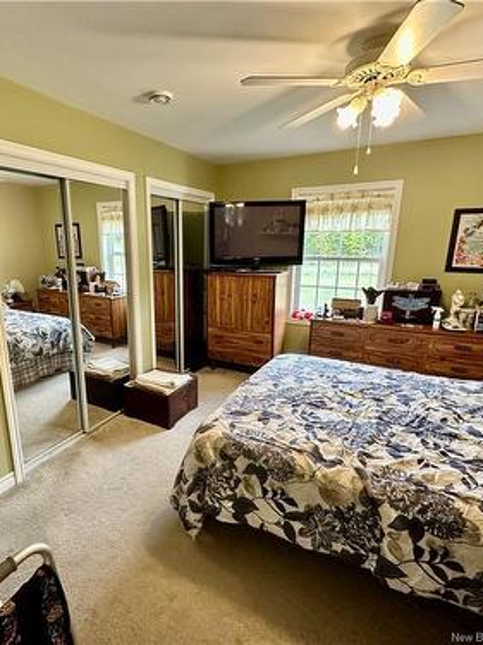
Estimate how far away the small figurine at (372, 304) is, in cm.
346.8
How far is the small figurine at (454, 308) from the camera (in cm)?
316.0
